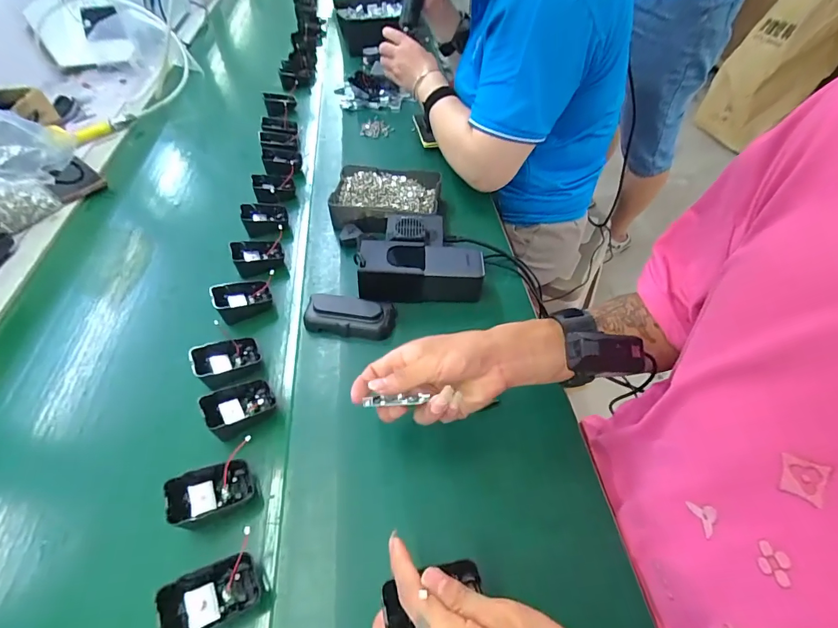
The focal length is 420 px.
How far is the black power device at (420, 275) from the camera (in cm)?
53.0
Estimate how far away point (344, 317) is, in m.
0.50
